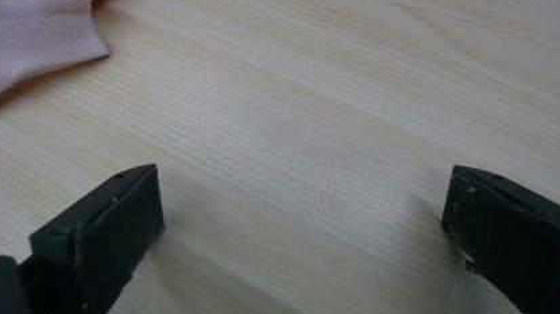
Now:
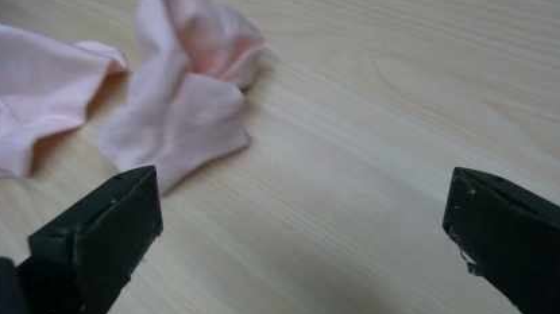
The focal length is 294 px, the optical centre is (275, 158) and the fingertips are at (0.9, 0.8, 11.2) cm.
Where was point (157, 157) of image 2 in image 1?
out of view
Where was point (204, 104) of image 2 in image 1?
out of view
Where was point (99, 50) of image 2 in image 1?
out of view
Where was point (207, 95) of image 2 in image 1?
out of view
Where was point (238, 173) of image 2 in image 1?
[89, 88]
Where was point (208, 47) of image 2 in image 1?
out of view
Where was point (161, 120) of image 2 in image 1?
out of view
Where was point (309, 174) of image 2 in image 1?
[186, 85]
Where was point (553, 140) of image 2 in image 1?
[462, 38]
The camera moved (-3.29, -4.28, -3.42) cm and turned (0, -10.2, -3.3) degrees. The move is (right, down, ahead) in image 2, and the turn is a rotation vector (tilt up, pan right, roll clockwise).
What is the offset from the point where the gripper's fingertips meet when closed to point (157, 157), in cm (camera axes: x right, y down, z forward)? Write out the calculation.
Match in image 1: out of view, so can't triangulate
Depth by eye ≈ 16.3 cm
Right of the camera = (x − centre x) × depth / focal length = (157 − 275) × 16.3 / 294 = -6.5 cm
Down from the camera = (y − centre y) × depth / focal length = (157 − 158) × 16.3 / 294 = -0.1 cm
Offset = (right, down, depth) − fingertips = (-6.5, -0.1, 16.3) − (0.9, 0.8, 11.2) = (-7.4, -0.9, 5.1) cm
Is that point where the fingertips would close? no
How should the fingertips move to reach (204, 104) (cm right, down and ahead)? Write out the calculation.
Match in image 1: out of view, so can't triangulate
Depth by eye ≈ 16.2 cm
Right of the camera = (x − centre x) × depth / focal length = (204 − 275) × 16.2 / 294 = -3.9 cm
Down from the camera = (y − centre y) × depth / focal length = (104 − 158) × 16.2 / 294 = -3.0 cm
Offset = (right, down, depth) − fingertips = (-3.9, -3.0, 16.2) − (0.9, 0.8, 11.2) = (-4.8, -3.8, 5.0) cm
Is that point where the fingertips would close? no
